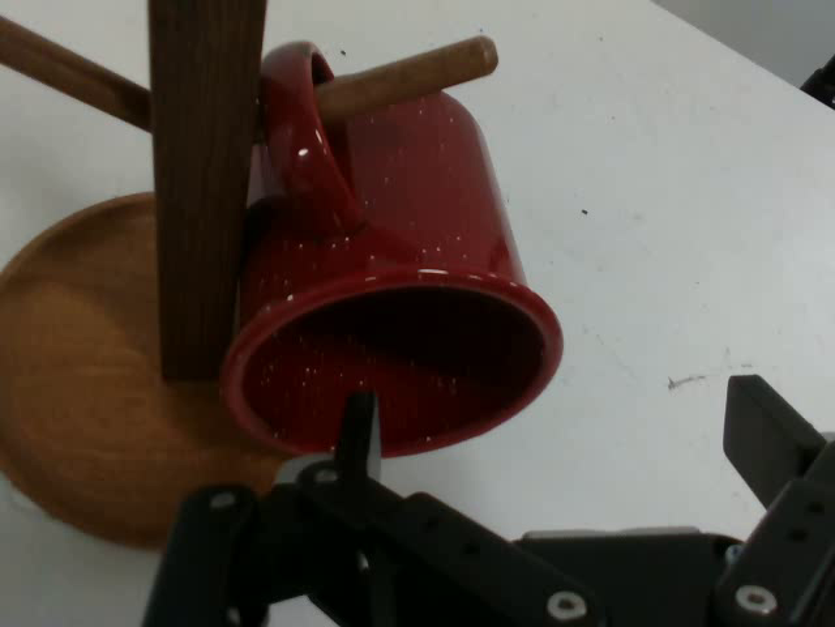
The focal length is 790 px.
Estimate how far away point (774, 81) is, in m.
0.512
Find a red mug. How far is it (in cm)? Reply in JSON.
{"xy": [384, 280], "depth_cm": 19.4}
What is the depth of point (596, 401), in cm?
35.0
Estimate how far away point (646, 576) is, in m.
0.105
